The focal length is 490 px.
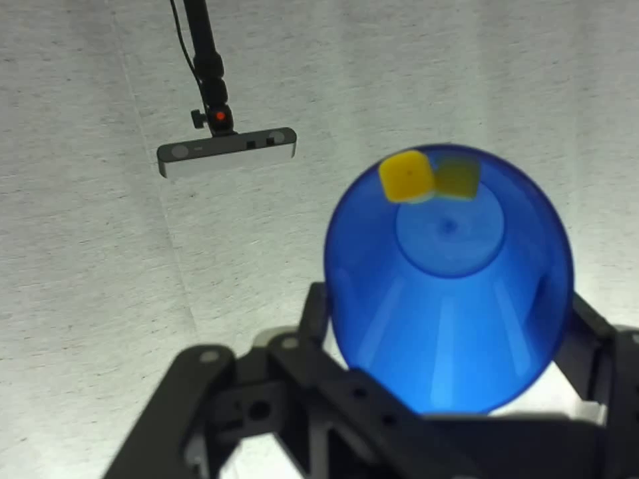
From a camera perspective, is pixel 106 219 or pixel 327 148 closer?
pixel 106 219

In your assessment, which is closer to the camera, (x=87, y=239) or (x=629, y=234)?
(x=87, y=239)

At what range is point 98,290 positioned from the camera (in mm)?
1011

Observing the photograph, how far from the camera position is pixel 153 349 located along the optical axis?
109.0 cm

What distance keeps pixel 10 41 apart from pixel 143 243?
0.412 meters

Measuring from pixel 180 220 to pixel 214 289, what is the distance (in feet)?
0.576

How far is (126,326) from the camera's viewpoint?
1053 millimetres

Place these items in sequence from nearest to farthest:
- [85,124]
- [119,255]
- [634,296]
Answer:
[85,124], [119,255], [634,296]

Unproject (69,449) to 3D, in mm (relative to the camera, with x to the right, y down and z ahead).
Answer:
(-548, 462, 1098)

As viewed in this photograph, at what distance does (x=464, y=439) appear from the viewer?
8.8cm

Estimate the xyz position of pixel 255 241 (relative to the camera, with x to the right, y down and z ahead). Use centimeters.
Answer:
(-14.0, 0.4, 108.9)

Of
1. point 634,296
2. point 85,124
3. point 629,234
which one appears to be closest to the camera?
point 85,124

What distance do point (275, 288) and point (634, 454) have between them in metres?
1.085

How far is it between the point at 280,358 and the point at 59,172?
3.109 feet

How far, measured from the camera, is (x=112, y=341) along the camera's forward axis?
41.44 inches

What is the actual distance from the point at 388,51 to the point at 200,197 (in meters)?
0.508

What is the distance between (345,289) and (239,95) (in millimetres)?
902

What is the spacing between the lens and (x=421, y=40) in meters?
1.064

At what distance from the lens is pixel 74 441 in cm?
109.6

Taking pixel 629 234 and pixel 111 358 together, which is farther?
pixel 629 234

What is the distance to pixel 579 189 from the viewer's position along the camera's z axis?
1.335m

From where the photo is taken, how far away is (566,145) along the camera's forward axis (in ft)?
4.175

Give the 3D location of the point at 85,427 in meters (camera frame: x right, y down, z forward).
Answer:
(-0.512, 0.413, 1.095)
